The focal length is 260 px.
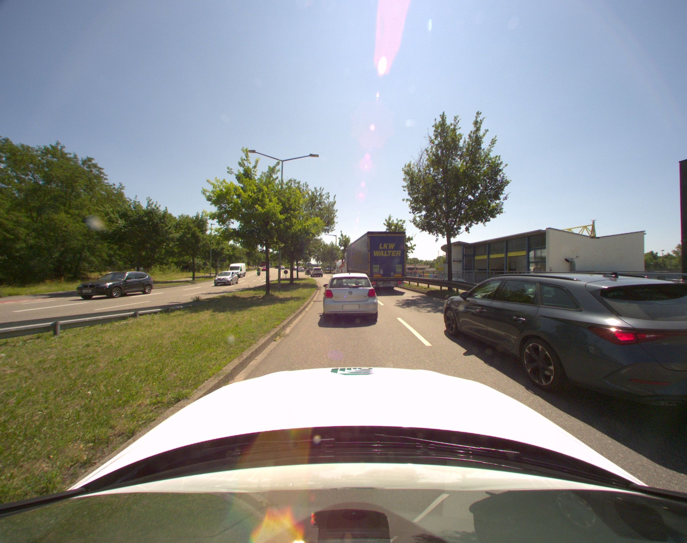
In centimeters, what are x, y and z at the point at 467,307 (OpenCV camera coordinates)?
(236, 75, 511)

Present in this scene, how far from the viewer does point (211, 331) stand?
6.03 m

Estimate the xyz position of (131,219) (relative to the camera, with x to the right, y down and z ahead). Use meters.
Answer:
(-18.85, -4.31, 22.38)

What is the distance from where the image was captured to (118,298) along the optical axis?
54.1 feet

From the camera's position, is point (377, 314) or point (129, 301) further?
point (129, 301)

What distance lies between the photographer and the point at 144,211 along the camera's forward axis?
2230 cm

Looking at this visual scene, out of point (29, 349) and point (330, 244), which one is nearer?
point (29, 349)

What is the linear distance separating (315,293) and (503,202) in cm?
1137

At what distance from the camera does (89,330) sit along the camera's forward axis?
6.39 m

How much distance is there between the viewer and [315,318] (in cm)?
829

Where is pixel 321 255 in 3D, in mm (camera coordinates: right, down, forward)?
(-6530, -3459, 61843)

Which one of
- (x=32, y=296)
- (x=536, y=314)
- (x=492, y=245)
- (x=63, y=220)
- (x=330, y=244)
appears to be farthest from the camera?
(x=330, y=244)

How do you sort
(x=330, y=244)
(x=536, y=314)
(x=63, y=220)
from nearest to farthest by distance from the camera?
(x=536, y=314)
(x=63, y=220)
(x=330, y=244)

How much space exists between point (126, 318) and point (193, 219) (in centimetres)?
2984

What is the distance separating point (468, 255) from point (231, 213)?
32676 millimetres

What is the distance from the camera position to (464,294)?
5206 mm

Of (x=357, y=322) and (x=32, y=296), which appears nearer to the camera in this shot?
(x=357, y=322)

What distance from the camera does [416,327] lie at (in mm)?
6849

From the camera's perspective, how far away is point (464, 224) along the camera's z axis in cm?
1446

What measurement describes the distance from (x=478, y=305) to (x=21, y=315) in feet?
53.2

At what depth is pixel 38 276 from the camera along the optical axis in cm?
2415

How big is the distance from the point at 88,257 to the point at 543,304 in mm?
38850

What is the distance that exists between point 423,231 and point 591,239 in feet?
67.5
